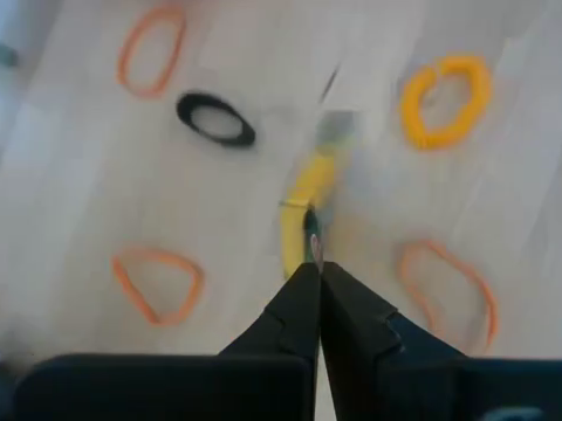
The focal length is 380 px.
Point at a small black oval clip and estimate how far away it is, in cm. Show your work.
Pixel: (196, 99)
Edges: (178, 101), (254, 139)
Span in pixels = √((254 - 178)² + (139 - 101)²) = 85 px
True span ≈ 5.9 cm
Distance from the camera = focal length · true span / span in pixels = 380 · 5.9 / 85 = 26.4 cm
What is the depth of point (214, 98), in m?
0.259
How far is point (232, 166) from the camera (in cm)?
25.3
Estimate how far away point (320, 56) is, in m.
0.245
